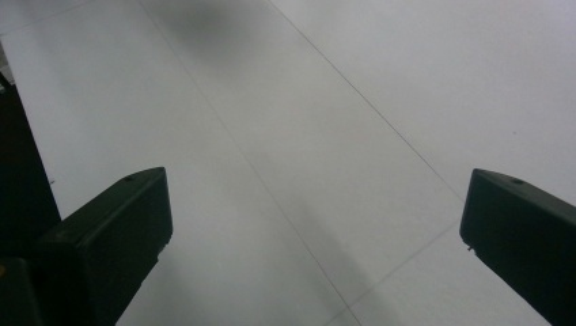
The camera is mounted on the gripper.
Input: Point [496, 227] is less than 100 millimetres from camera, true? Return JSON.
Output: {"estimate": true}
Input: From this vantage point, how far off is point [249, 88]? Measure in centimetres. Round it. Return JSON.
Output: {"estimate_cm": 21}
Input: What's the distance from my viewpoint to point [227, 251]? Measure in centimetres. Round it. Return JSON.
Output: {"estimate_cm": 16}
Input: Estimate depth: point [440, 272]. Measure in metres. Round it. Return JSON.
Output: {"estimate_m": 0.16}
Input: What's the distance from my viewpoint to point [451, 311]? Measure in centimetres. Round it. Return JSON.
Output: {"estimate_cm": 15}
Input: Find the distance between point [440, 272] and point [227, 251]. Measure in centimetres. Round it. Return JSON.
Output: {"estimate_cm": 12}
